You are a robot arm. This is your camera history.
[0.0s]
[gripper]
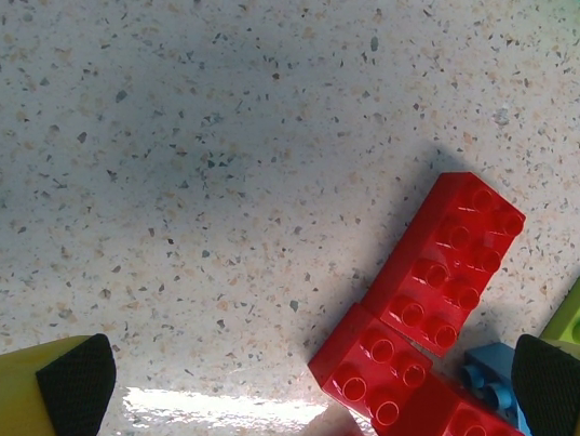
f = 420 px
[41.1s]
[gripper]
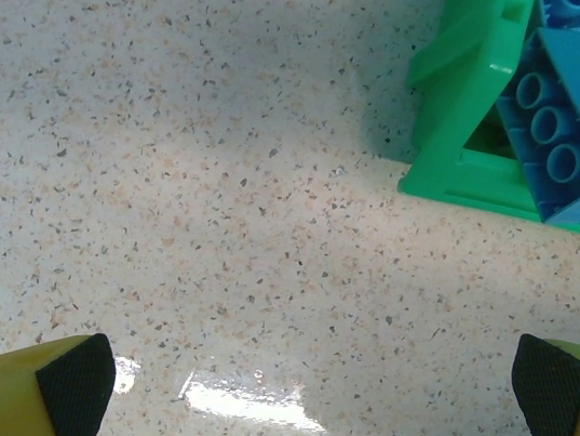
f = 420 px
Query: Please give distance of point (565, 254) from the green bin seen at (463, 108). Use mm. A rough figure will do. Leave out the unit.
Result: 125
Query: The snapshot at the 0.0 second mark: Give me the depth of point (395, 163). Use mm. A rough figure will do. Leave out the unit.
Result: 165
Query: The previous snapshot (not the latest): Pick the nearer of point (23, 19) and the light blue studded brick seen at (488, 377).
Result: point (23, 19)
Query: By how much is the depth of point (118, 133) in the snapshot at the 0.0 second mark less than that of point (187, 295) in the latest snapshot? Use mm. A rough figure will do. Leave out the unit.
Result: 50
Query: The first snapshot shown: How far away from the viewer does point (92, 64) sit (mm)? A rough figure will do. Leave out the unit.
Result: 141
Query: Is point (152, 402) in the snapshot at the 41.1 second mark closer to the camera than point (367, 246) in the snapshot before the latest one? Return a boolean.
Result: False
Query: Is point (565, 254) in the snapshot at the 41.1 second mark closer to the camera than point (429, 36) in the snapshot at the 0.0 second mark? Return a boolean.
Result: False
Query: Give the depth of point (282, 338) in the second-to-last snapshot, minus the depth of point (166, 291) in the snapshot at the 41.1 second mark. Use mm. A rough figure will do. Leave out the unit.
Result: -31
